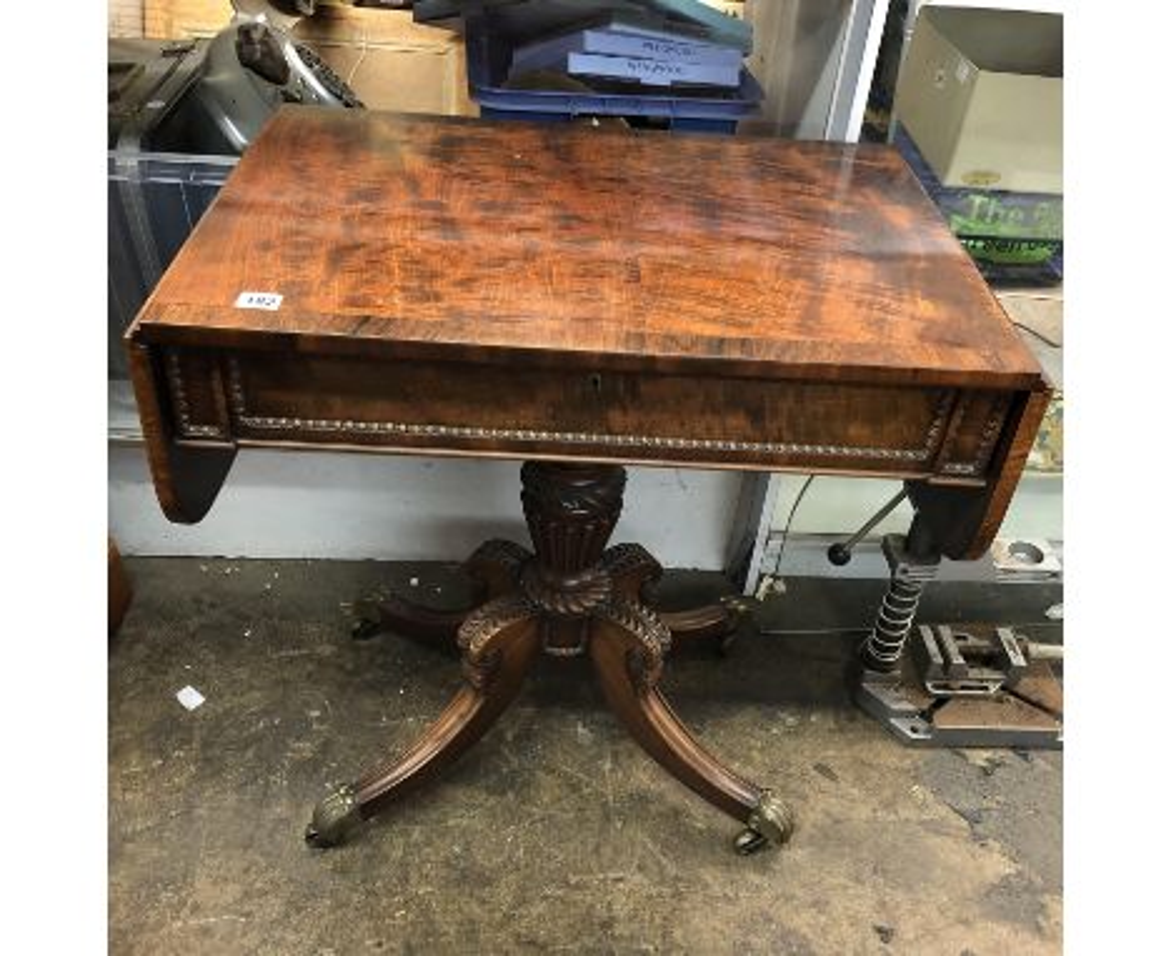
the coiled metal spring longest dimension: 0.4 ft
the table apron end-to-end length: 2.6 ft
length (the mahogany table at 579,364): 2.9 ft
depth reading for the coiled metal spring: 6.9 ft
